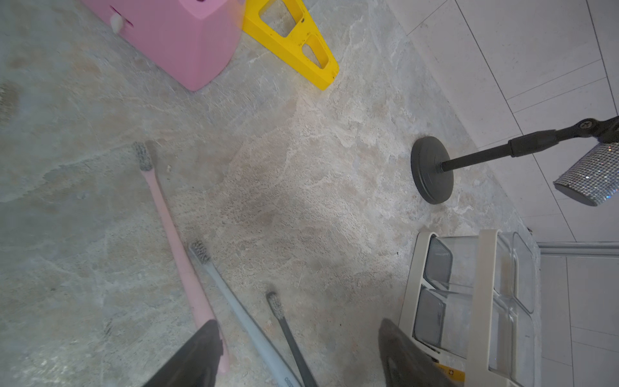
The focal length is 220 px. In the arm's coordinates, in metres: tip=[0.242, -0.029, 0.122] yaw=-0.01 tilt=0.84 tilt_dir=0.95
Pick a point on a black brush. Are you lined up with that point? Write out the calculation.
Black brush: at (271, 297)
Spot straight below the gripper: (231, 287)
Error right in the picture: about 0.038 m
Error up in the picture: about -0.012 m
Picture right, in the arm's axes = (cos(yaw), sin(yaw)) = (cos(-0.01), sin(-0.01)) = (1.000, -0.010)
Picture up, in the arm's axes = (-sin(yaw), cos(yaw)) = (0.010, 1.000)
Move = error right * picture right + error up * picture up = 0.038 * (1.000, -0.010) + (-0.012) * (0.010, 1.000) = (0.038, -0.012) m
Goal = tip + move = (0.242, -0.029) + (0.038, -0.012) = (0.280, -0.041) m
Length of the move = sqrt(0.038^2 + (-0.012)^2) = 0.040 m
Lined up (within 0.02 m)? 0.040 >= 0.02, so no
